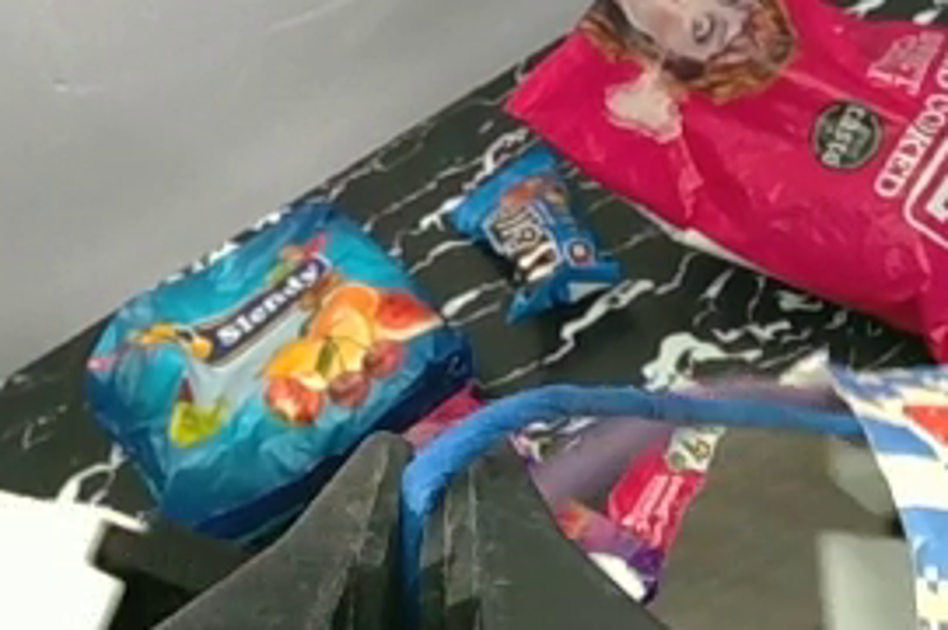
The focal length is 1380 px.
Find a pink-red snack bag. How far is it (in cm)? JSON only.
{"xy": [862, 155], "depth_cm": 60.8}
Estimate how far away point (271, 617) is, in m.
0.094
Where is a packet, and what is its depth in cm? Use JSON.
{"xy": [246, 372], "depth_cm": 67.8}
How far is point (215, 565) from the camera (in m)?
0.335
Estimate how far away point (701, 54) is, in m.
0.639
